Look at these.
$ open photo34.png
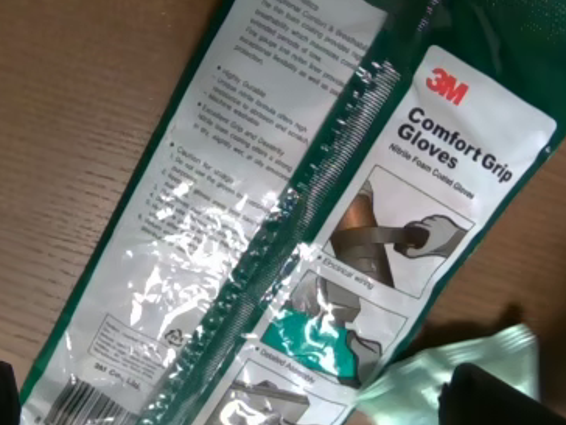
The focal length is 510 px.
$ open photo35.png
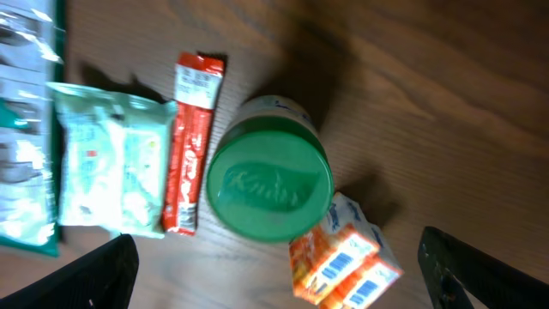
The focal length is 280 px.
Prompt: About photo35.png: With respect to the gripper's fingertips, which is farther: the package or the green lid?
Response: package

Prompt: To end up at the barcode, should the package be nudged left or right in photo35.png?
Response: right

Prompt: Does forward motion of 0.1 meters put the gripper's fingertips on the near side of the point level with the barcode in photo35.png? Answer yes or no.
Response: no

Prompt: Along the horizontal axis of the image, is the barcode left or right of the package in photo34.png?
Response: left

